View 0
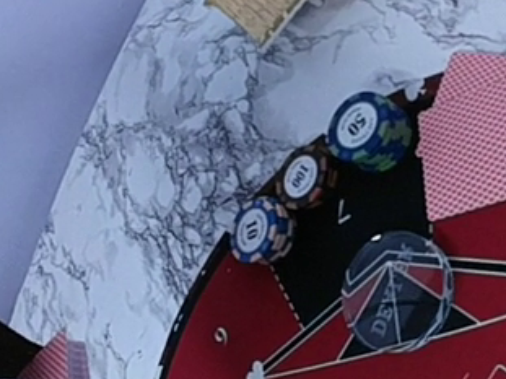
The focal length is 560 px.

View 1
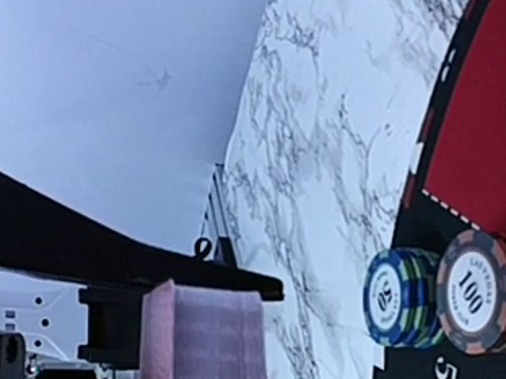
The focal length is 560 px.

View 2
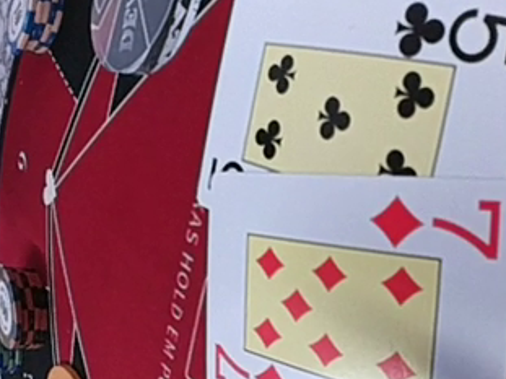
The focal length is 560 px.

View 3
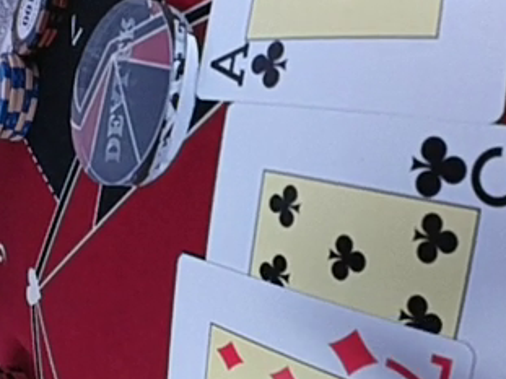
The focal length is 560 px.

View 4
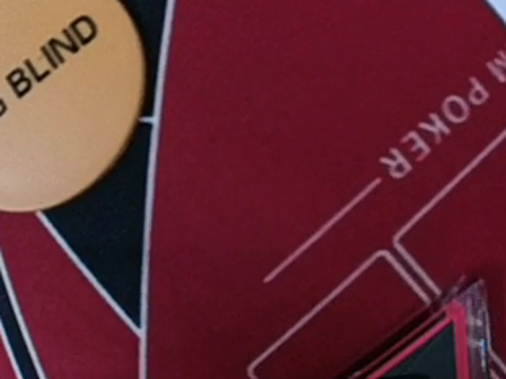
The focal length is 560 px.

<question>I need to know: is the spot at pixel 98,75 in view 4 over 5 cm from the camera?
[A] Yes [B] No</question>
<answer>A</answer>
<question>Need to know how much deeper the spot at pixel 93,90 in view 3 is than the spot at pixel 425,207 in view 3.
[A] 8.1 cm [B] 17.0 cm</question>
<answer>A</answer>
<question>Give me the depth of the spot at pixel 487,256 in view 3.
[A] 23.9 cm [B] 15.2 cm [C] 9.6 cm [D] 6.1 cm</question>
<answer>C</answer>
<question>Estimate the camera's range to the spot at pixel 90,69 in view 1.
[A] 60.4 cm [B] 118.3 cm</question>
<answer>A</answer>
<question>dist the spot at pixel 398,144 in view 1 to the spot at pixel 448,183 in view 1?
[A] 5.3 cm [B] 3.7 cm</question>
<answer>A</answer>
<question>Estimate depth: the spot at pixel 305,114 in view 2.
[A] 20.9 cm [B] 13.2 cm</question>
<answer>B</answer>
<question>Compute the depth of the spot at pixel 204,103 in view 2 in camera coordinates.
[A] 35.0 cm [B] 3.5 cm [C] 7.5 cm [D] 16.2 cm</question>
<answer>D</answer>
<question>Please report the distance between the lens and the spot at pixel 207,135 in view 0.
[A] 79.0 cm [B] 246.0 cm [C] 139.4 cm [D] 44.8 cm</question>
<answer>D</answer>
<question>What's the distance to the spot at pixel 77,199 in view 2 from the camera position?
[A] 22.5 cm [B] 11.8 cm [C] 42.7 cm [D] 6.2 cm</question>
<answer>A</answer>
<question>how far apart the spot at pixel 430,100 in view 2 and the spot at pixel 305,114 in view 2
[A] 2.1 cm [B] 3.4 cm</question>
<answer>B</answer>
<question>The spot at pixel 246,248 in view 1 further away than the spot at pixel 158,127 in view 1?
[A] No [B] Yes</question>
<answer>A</answer>
